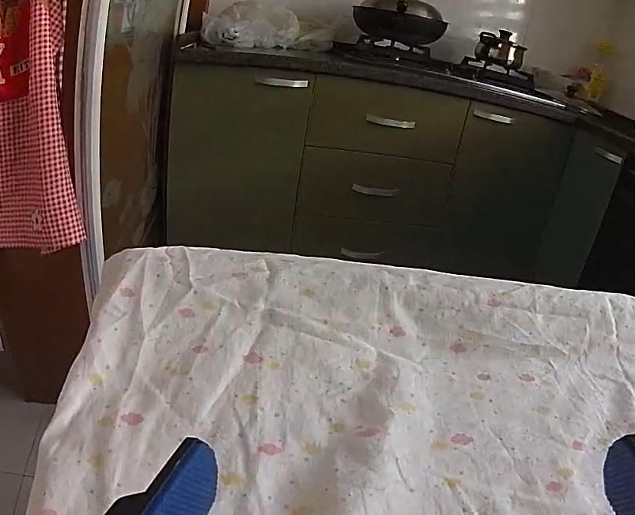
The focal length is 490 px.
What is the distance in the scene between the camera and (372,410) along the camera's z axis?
24.1 cm

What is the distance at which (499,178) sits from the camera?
4.932 feet

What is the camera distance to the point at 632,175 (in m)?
1.17

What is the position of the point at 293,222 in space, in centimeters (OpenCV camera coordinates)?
(-7.5, -11.0, 151.9)

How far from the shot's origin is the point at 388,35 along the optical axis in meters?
1.48

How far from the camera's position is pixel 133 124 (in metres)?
1.05

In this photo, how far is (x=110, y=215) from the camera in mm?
957

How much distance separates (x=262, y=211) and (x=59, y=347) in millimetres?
751

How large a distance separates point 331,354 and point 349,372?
0.02 m

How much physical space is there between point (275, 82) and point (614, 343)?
1203 millimetres

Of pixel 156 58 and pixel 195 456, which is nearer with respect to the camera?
pixel 195 456

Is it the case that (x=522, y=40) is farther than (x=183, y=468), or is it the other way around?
(x=522, y=40)

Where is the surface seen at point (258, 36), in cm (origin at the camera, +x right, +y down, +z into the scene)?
(-21.5, -72.6, 148.6)

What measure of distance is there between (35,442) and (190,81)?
101.2 cm

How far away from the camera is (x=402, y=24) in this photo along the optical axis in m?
1.42

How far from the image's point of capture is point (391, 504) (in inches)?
7.44

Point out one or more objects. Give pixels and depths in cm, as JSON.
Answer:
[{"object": "table", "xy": [448, 424], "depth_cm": 23.7}]

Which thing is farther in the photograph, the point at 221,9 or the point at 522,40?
the point at 522,40
